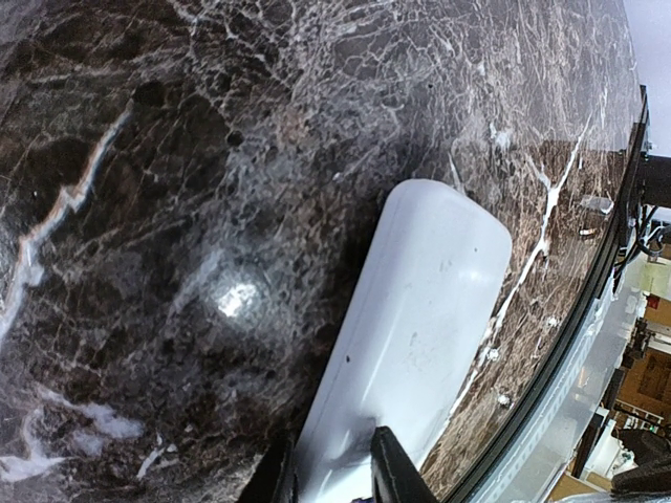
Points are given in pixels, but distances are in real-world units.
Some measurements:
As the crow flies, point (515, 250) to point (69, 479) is 18.6 cm.
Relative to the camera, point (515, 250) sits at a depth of 15.2 cm.
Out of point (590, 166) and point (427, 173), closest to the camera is point (427, 173).
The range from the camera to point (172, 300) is 7.2 cm.
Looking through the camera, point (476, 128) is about 11.8 cm away.
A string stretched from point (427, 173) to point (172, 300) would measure 8.1 cm.
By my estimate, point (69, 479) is 6.2 cm from the camera.
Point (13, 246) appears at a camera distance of 5.1 cm.
